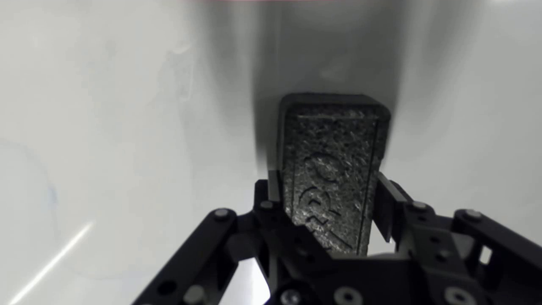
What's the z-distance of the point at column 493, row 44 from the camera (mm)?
142mm.

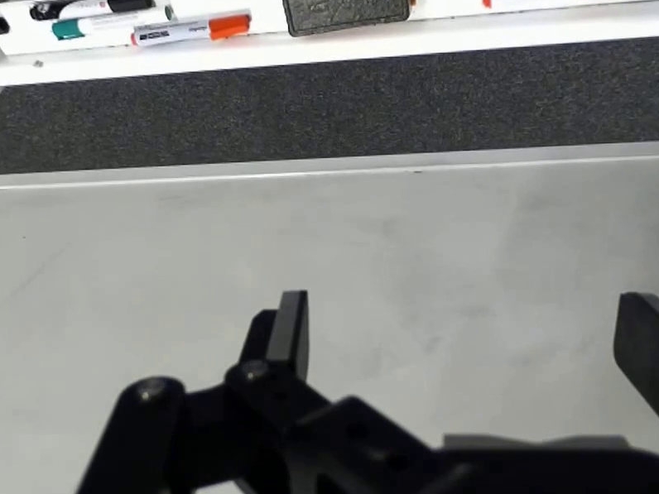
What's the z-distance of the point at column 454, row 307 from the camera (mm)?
380mm.

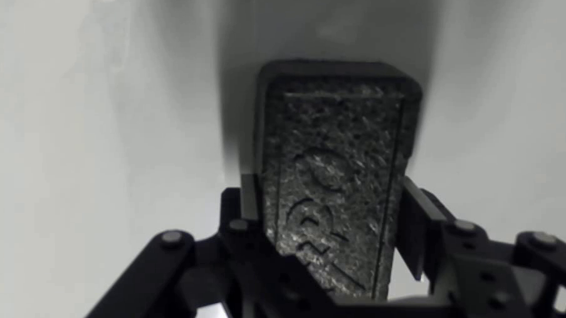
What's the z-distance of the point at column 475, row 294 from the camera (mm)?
93mm.

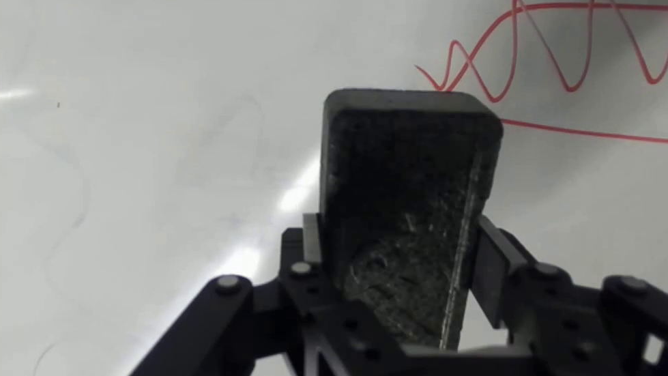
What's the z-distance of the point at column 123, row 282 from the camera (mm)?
319mm.

